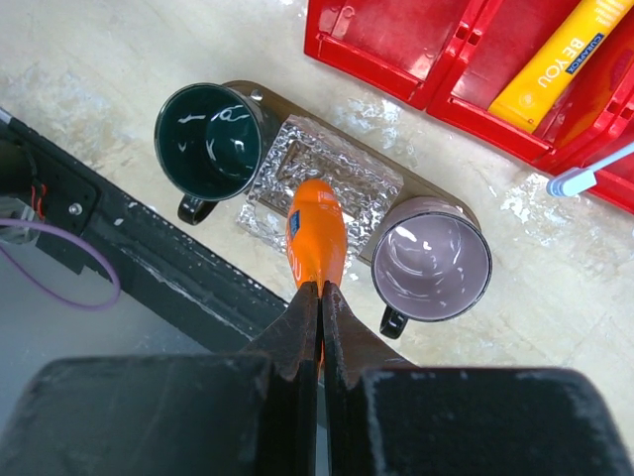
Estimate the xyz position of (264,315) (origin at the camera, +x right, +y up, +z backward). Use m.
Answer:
(-0.070, -0.084, -0.455)

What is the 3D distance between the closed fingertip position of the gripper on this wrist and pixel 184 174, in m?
0.23

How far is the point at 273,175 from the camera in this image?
0.30 m

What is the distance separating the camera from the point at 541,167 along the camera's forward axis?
33.3cm

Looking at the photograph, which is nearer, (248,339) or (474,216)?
(474,216)

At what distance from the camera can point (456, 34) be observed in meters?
0.28

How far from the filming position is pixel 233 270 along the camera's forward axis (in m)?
0.45

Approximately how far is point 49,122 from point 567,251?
1.886 feet

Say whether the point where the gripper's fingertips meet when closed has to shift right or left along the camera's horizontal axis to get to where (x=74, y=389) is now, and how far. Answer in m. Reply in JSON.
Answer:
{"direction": "left", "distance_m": 0.019}

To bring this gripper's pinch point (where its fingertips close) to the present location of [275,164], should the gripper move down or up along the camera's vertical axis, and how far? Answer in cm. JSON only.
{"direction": "up", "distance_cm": 7.9}

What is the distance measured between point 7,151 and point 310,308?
46.7cm

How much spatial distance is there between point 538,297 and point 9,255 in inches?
24.82

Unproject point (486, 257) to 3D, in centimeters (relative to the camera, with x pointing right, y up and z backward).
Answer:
(11.9, -1.0, -28.5)

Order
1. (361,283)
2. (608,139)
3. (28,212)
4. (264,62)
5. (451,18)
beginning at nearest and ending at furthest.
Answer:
(608,139)
(451,18)
(264,62)
(361,283)
(28,212)

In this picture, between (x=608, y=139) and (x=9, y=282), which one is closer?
(x=608, y=139)

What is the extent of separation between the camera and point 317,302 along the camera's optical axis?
120 mm

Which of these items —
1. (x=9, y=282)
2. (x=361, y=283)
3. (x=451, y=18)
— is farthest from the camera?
(x=9, y=282)

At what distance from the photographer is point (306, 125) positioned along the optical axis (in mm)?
293

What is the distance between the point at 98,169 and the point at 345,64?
30.4cm

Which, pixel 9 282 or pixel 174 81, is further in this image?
pixel 9 282

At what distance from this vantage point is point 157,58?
398mm

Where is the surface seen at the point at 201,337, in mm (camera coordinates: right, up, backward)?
(-150, -114, -474)

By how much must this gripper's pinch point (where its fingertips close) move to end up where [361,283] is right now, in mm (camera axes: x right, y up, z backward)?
(41, -25, -279)

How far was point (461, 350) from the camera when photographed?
43.1 centimetres

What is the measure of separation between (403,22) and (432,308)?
0.26 m

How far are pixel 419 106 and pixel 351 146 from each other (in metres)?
0.07

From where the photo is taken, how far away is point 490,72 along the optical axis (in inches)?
13.79
